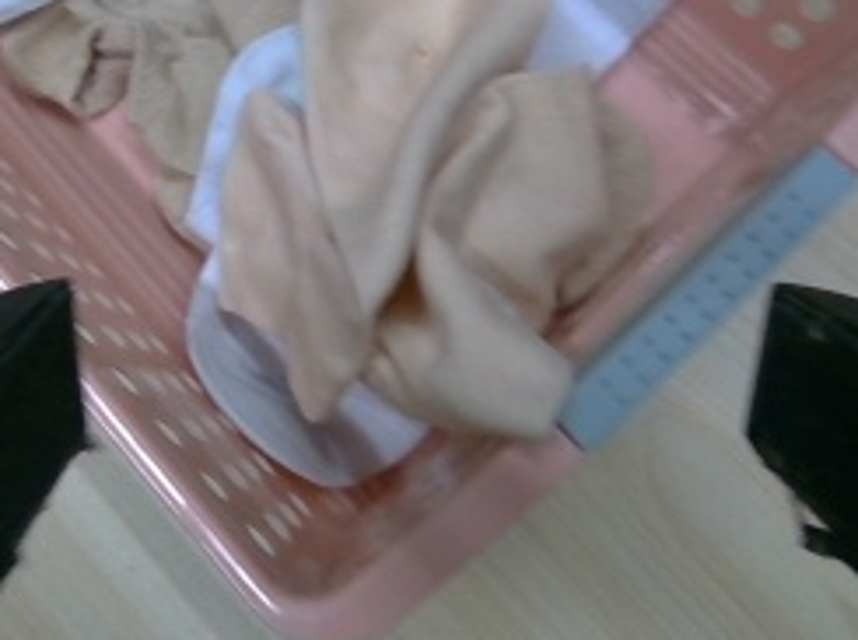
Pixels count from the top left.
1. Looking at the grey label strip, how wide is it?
11 mm.
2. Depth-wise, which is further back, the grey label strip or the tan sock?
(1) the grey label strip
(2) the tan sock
(2) the tan sock
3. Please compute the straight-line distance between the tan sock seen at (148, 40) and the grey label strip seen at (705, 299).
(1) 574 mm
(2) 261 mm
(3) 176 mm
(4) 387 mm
(3) 176 mm
